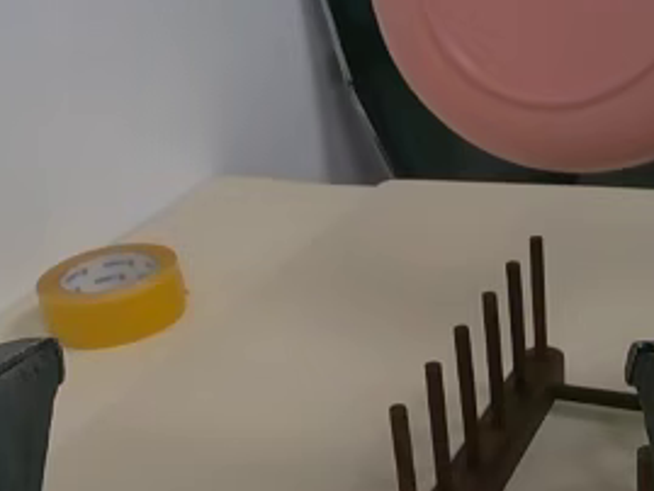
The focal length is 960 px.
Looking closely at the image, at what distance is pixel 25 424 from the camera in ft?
0.294

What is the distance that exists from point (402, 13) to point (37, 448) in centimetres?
35.4

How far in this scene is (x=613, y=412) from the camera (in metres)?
0.489

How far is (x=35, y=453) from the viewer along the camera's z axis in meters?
0.093

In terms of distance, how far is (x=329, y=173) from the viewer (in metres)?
1.100

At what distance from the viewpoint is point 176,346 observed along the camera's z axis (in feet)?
2.034

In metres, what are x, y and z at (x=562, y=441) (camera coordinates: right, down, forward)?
(0.115, 0.096, 0.472)

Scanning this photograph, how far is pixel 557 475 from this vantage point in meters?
0.448

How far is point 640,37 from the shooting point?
0.385 m

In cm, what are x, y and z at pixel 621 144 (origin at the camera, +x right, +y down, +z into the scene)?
(12.1, -4.1, 40.6)

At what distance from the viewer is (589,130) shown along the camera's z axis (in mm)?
406

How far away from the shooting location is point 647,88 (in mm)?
389

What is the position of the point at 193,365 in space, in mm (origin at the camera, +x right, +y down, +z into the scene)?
(-84, 75, 596)
